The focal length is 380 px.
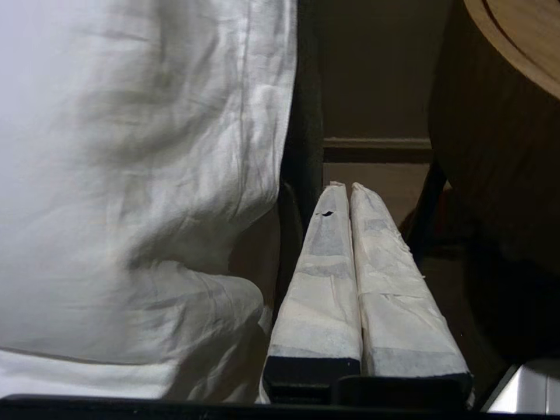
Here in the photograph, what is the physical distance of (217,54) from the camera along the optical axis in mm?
266

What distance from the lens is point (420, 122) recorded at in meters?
0.845

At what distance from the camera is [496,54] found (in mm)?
252

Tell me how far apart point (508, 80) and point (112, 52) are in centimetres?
24.8

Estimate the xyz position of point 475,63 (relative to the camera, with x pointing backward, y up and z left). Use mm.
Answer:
(-278, 112, -150)

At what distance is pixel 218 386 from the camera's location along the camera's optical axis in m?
0.257

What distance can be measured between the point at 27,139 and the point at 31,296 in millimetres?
70

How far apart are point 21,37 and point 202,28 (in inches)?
4.21

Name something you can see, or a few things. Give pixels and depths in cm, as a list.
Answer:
- white bedding (102, 175): 18.5 cm

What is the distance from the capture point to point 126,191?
0.629 ft

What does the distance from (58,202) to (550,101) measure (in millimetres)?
282

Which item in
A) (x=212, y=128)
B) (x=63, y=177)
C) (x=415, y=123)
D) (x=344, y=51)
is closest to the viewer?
(x=63, y=177)

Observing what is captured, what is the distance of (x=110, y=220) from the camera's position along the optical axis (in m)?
0.183

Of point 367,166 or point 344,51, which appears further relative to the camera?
point 367,166

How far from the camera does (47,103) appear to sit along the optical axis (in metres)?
0.183

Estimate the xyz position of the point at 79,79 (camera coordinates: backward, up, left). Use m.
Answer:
(-0.189, 0.062, 0.095)

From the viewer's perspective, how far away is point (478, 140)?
307mm

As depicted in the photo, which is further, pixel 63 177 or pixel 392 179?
pixel 392 179
